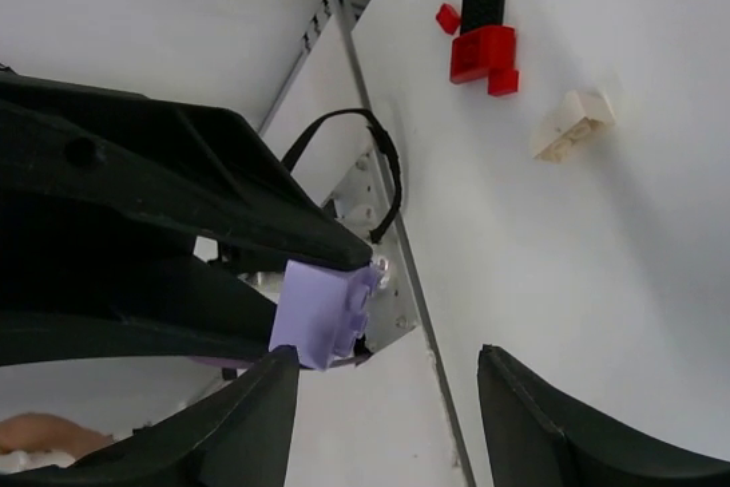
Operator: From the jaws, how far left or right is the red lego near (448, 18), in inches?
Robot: 2.0 inches to the right.
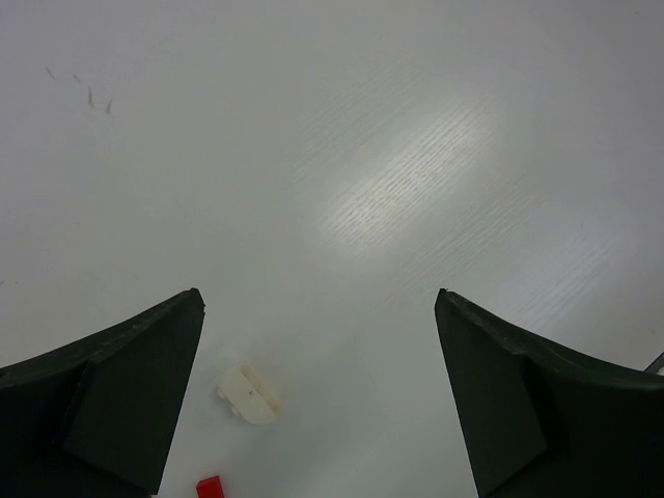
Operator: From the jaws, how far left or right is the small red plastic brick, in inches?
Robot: 3.5 inches to the left.
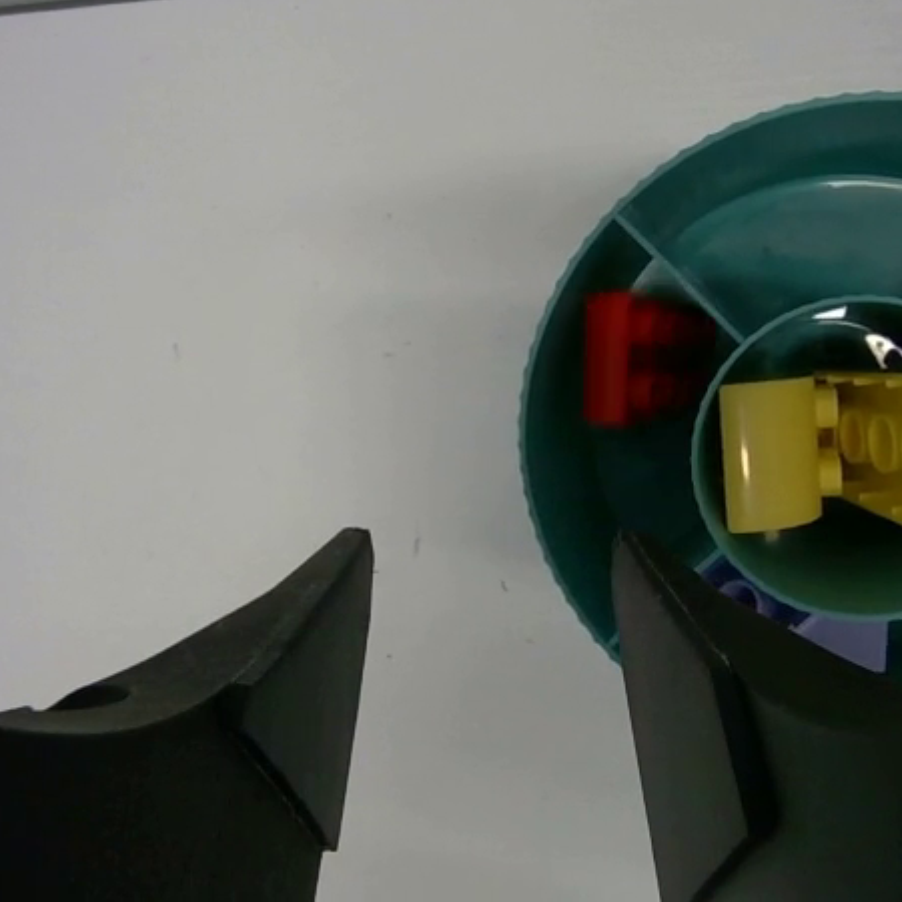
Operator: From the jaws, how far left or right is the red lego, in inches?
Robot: 1.6 inches to the right.
